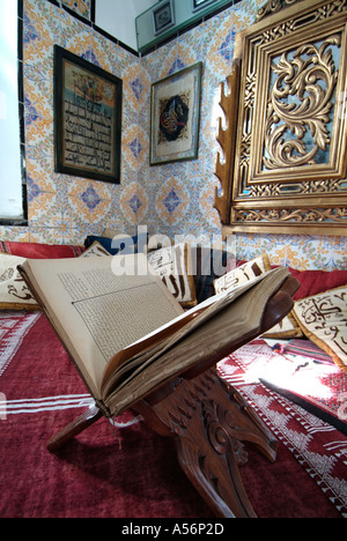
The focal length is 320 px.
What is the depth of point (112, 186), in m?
1.906
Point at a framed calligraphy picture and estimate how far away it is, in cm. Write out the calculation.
Location: (87, 119)
Endpoints: (74, 54), (96, 179)
Apparent size = √((96 - 74)² + (179 - 54)²) = 127 px
Actual size ≈ 66.8 cm
Distance from the camera = focal length × actual size / apparent size = 320 × 66.8 / 127 = 168.3 cm
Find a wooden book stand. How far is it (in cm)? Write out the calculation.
Location: (207, 423)
Endpoints: (179, 462), (297, 282)
Apparent size = √((297 - 179)² + (462 - 282)²) = 215 px
Actual size ≈ 31.9 cm
Distance from the camera = focal length × actual size / apparent size = 320 × 31.9 / 215 = 47.5 cm
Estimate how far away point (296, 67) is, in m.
1.242
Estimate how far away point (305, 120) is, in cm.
122.9
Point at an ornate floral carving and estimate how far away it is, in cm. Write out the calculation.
Location: (308, 108)
Endpoints: (283, 167), (331, 36)
Apparent size = √((331 - 283)² + (167 - 36)²) = 140 px
Actual size ≈ 53.1 cm
Distance from the camera = focal length × actual size / apparent size = 320 × 53.1 / 140 = 121.4 cm
